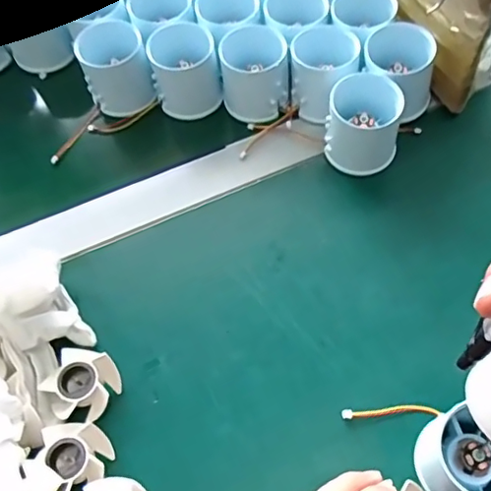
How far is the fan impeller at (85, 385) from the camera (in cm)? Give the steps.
Edges: (37, 387), (122, 387)
Actual size ~ 5.2 cm
Apparent size = 122 - 37 = 85 px
Focal length ~ 550 px
Depth = focal length * actual size / apparent size = 550 * 5.2 / 85 = 33.6 cm
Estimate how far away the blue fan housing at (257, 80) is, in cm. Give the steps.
Edges: (252, 24), (252, 123)
Actual size ~ 7.9 cm
Apparent size = 123 - 24 = 99 px
Depth = focal length * actual size / apparent size = 550 * 7.9 / 99 = 43.9 cm
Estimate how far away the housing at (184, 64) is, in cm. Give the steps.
Edges: (174, 22), (201, 119)
Actual size ~ 8.1 cm
Apparent size = sqrt((201 - 174)**2 + (119 - 22)**2) = 101 px
Depth = focal length * actual size / apparent size = 550 * 8.1 / 101 = 44.1 cm
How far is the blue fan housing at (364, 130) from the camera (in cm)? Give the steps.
Edges: (364, 72), (364, 176)
Actual size ~ 7.7 cm
Apparent size = 176 - 72 = 104 px
Depth = focal length * actual size / apparent size = 550 * 7.7 / 104 = 40.7 cm
